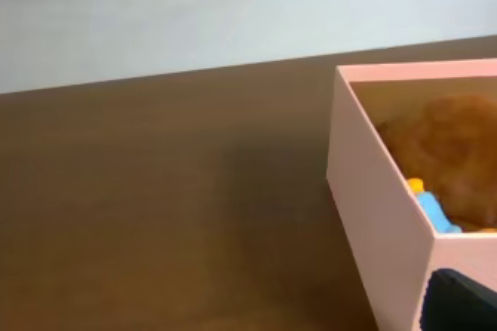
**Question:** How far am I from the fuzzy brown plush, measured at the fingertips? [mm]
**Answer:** About 293 mm.

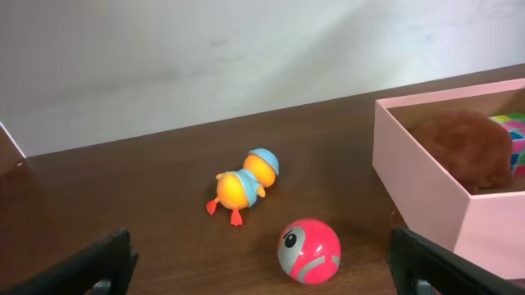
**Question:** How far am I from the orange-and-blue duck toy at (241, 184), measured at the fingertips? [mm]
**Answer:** About 242 mm.

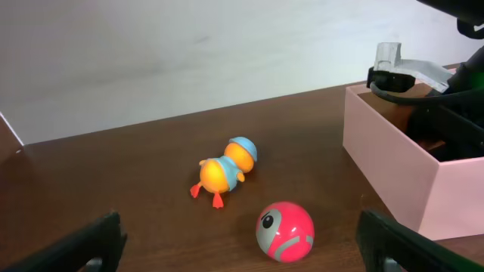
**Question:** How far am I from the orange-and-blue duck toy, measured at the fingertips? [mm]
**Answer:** About 242 mm.

